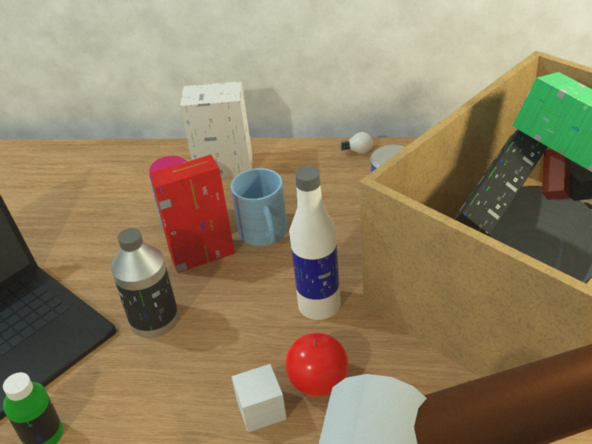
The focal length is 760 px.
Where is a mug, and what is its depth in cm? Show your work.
Pixel: (261, 212)
Endpoints: (253, 168), (266, 244)
Size in pixels = √((266 − 253)² + (244 − 168)²) = 77 px
Real size ≈ 11.9 cm
Depth = focal length × real size / size in pixels = 760 × 11.9 / 77 = 117.5 cm
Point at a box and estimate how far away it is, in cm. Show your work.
Pixel: (193, 212)
Endpoints: (161, 222), (226, 205)
Size in pixels = √((226 − 161)² + (222 − 205)²) = 67 px
Real size ≈ 9.5 cm
Depth = focal length × real size / size in pixels = 760 × 9.5 / 67 = 107.8 cm
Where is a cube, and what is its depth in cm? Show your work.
Pixel: (259, 397)
Endpoints: (250, 370), (268, 424)
Size in pixels = √((268 − 250)² + (424 − 370)²) = 57 px
Real size ≈ 6.9 cm
Depth = focal length × real size / size in pixels = 760 × 6.9 / 57 = 92.0 cm
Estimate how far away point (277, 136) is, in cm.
144.9
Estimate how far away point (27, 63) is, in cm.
140.5
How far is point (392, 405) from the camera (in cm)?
55.0
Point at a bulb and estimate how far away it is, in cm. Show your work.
Pixel: (358, 143)
Endpoints: (340, 143), (372, 143)
Size in pixels = 372 − 340 = 32 px
Real size ≈ 5.6 cm
Depth = focal length × real size / size in pixels = 760 × 5.6 / 32 = 133.0 cm
